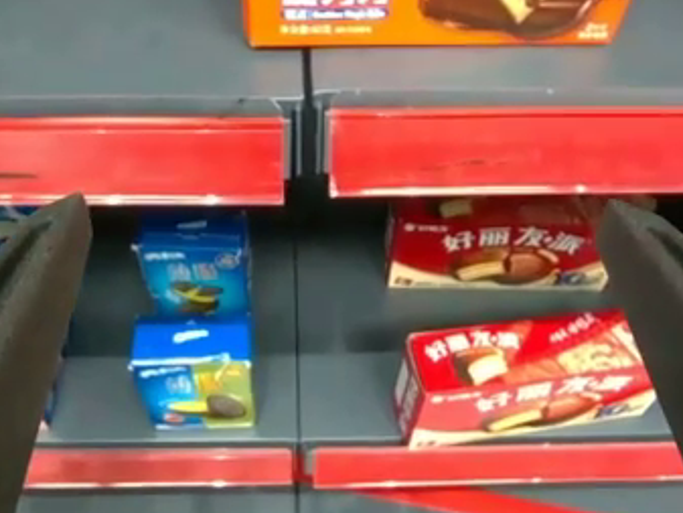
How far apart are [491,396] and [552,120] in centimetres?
31.7

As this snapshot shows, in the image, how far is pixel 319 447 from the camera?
0.622 metres

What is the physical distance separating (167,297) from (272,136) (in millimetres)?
364

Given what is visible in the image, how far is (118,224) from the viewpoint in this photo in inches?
29.43

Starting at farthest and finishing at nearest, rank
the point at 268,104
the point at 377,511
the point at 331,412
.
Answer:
the point at 377,511, the point at 331,412, the point at 268,104

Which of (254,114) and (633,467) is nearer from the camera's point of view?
(254,114)

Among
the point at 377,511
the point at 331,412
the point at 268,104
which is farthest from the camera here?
the point at 377,511

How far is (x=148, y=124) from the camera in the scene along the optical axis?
0.302 meters

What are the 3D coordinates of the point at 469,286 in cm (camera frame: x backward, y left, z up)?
(-73.5, -13.7, -3.3)

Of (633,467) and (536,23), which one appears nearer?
(536,23)

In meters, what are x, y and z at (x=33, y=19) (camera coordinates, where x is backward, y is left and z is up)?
(-0.334, 0.162, 0.125)

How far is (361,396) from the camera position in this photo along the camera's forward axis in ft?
2.149

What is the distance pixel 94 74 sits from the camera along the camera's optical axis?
0.313 metres

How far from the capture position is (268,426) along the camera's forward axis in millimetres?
628

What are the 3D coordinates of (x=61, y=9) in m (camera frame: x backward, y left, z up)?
(-0.340, 0.150, 0.133)

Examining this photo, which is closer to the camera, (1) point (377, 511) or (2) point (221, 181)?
(2) point (221, 181)

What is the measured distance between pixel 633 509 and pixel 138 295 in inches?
30.00

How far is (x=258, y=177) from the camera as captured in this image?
0.317 metres

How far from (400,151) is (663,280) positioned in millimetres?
210

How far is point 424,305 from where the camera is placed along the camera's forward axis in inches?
28.40

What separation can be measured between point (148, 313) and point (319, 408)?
20.4 centimetres

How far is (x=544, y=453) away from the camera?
63.4cm

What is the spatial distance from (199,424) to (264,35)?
410 millimetres
